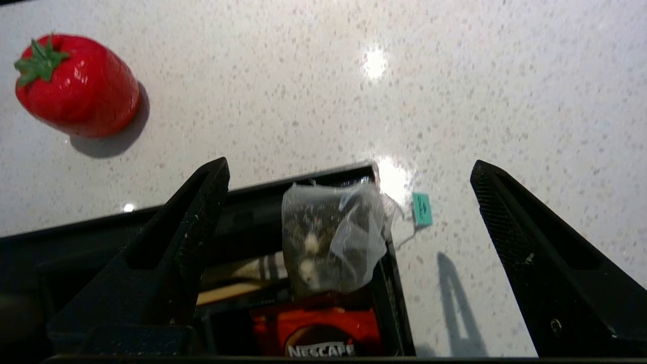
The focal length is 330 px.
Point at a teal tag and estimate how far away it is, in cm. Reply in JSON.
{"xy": [422, 209], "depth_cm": 22.4}
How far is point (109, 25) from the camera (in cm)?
31.6
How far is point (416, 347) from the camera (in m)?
0.20
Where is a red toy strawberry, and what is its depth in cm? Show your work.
Pixel: (76, 83)
Opposite edges: (49, 125), (107, 47)
Apparent size = √((107 - 49)² + (125 - 47)²) = 97 px
Actual size ≈ 7.1 cm
Depth = focal length · actual size / apparent size = 330 · 7.1 / 97 = 24.2 cm
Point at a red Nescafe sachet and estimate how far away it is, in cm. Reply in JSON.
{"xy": [318, 338], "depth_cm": 14.2}
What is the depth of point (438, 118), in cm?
23.8
